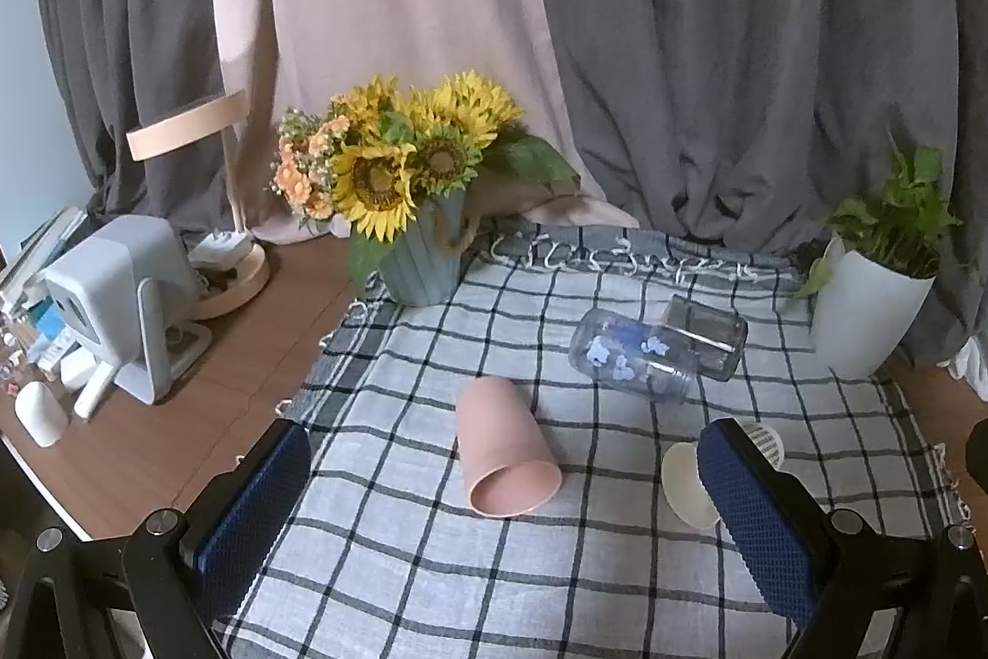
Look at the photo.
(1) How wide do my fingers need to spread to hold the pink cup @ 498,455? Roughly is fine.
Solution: Best guess: 0.07 m.
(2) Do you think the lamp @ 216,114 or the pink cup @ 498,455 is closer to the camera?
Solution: Should be the pink cup.
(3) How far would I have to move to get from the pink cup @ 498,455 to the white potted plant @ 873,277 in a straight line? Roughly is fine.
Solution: It comes to 0.40 m.
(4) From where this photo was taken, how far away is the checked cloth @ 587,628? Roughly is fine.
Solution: About 0.27 m from the camera.
